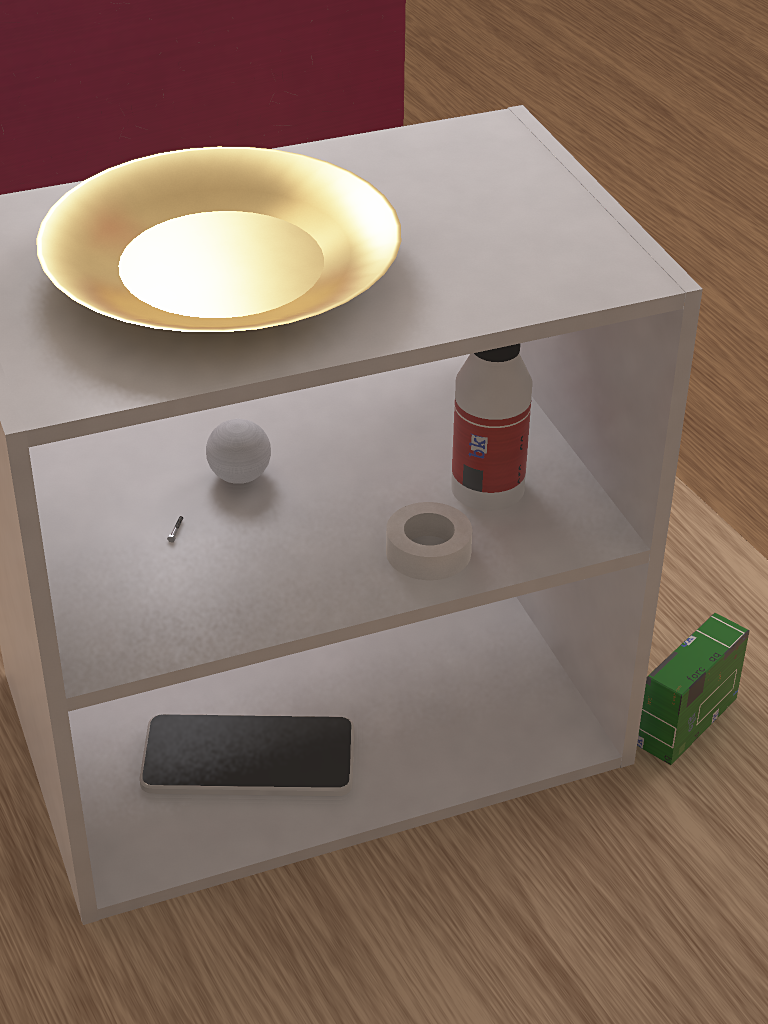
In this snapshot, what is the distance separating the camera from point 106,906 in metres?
1.132

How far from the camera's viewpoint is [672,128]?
3.412m

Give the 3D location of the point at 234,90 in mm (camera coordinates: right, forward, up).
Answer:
(-142, 1665, 399)

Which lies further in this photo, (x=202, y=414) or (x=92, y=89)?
(x=92, y=89)

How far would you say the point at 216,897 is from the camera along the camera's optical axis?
3.778 ft

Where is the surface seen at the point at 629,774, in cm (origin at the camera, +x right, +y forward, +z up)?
(17.3, 123.8, -18.5)

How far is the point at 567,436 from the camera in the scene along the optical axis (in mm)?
1201

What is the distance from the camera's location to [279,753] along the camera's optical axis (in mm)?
1225

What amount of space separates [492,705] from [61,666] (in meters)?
0.366

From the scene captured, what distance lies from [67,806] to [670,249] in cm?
220.5

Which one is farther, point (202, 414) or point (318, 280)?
point (202, 414)

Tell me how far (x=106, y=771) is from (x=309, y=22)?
2.591 ft

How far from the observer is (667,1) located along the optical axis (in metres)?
3.883

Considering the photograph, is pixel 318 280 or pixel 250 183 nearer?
pixel 318 280

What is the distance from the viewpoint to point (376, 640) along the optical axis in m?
1.327

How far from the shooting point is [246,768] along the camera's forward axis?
47.80 inches

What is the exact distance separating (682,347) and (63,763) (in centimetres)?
43.7
